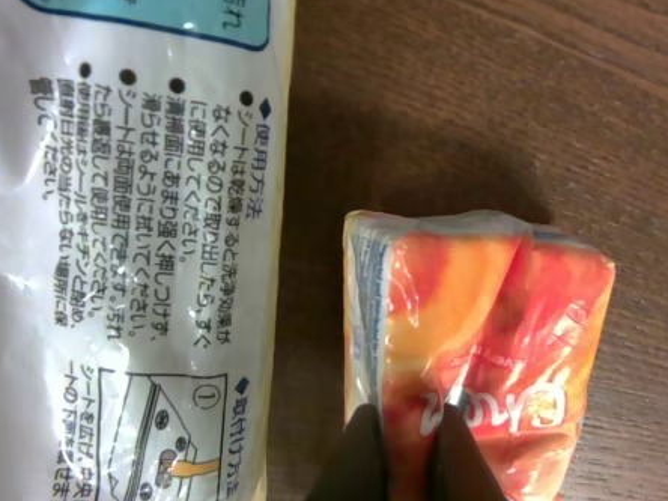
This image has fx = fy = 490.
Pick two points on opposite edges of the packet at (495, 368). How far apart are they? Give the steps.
Physical span ≈ 4.7 cm
Edge pixels: (346, 368), (590, 368)
Span in pixels = 590 − 346 = 244 px
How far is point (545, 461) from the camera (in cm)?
9.7
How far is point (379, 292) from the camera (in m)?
0.082
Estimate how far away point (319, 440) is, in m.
0.111
